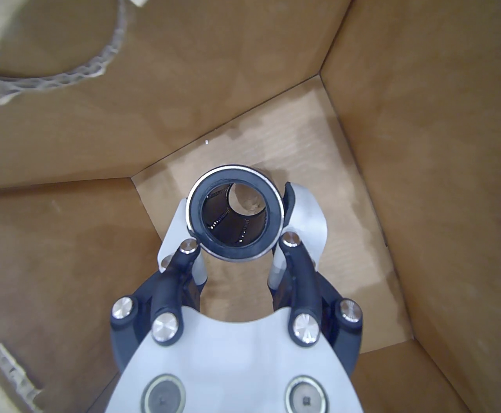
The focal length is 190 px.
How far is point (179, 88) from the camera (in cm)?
9.4
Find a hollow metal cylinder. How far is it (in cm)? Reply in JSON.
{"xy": [244, 198], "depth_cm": 18.5}
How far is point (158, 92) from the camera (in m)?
0.089
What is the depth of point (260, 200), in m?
0.184
